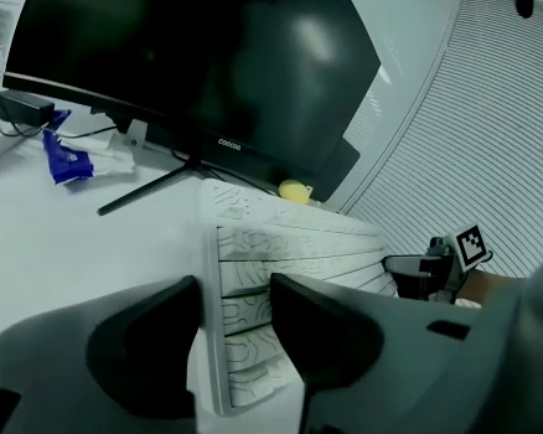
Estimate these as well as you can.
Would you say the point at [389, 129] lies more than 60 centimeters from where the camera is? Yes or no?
Yes.
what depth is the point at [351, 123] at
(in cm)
It's 61.1 centimeters away.
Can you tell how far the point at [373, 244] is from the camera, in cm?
Close to 23.1 centimeters.
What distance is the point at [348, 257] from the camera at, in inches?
Close to 6.8 inches.
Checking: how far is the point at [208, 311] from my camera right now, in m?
The depth is 0.092 meters.
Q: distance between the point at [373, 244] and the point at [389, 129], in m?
Estimated: 0.758 meters.
